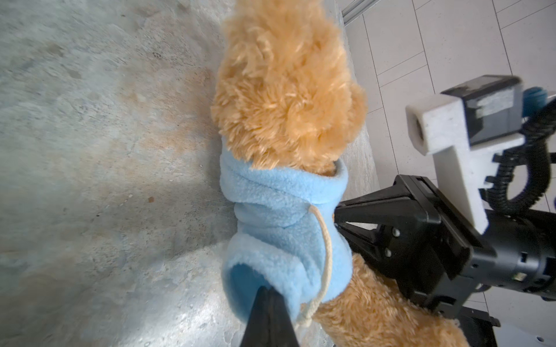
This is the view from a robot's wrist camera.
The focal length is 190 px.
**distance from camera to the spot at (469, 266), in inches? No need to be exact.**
5

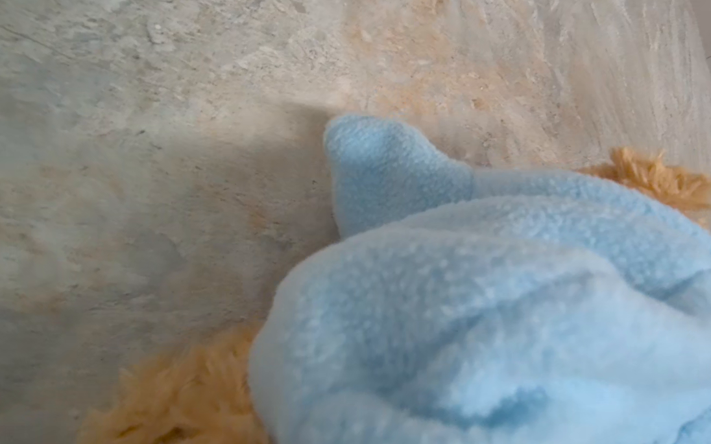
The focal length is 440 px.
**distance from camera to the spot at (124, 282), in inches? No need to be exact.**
6

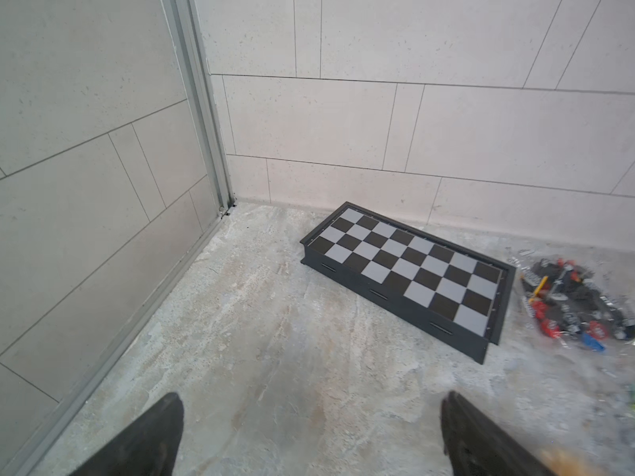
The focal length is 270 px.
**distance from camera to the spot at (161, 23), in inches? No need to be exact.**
15

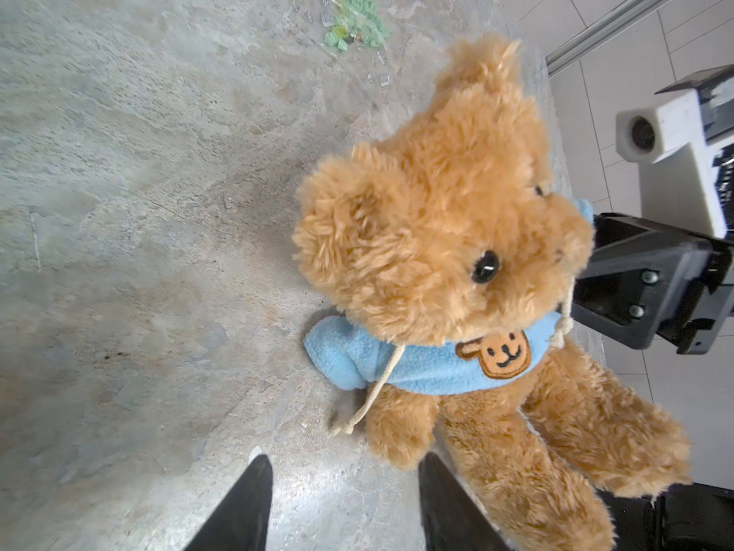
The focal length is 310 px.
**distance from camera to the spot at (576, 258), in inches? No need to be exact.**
5

